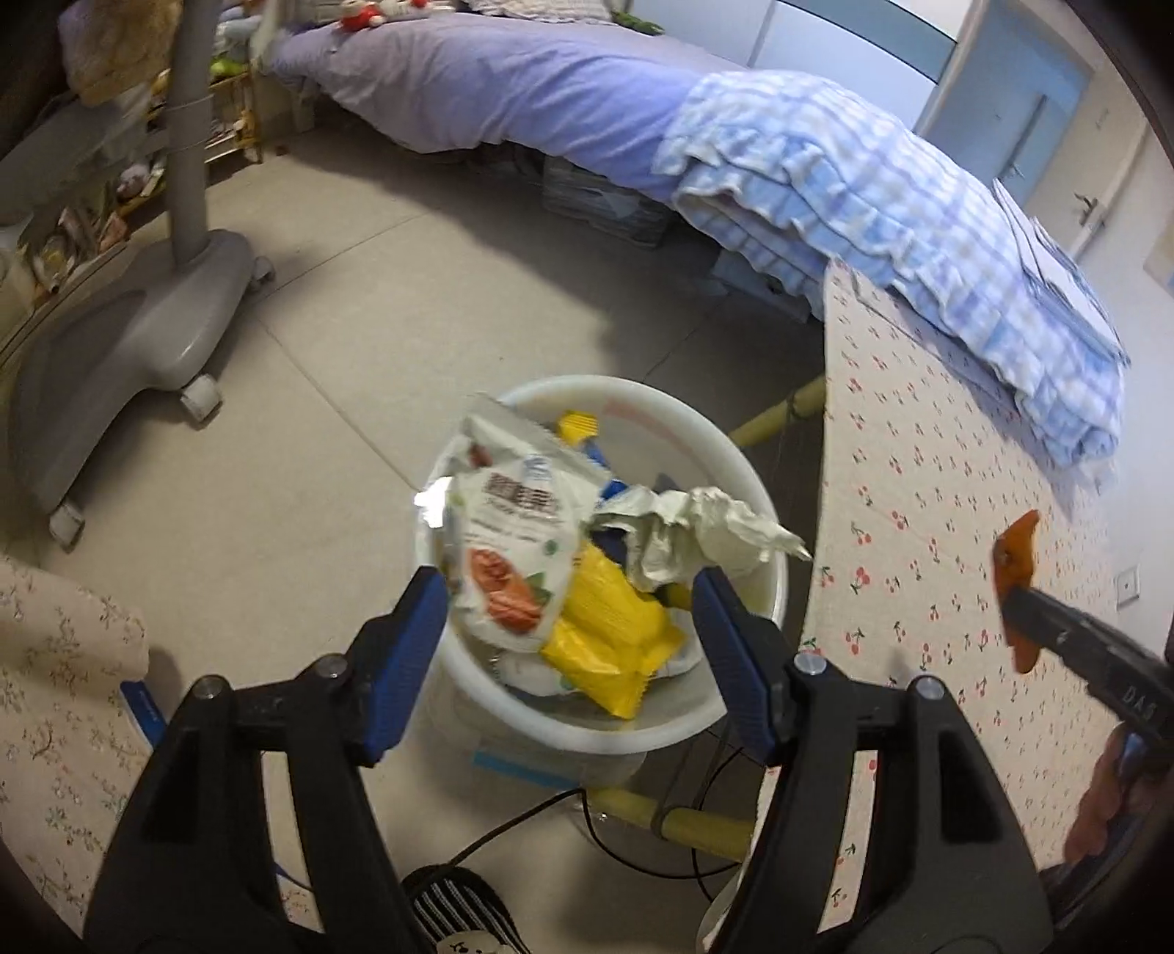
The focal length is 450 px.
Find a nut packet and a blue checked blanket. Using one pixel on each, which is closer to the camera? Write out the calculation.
Nut packet: pixel (523, 494), depth ≈ 19.8 cm
Blue checked blanket: pixel (792, 170), depth ≈ 35.1 cm
Comparison: 19.8 < 35.1
Closer to the camera: nut packet
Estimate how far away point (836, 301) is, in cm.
34.9
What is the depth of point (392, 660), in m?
0.075
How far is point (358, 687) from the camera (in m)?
0.067
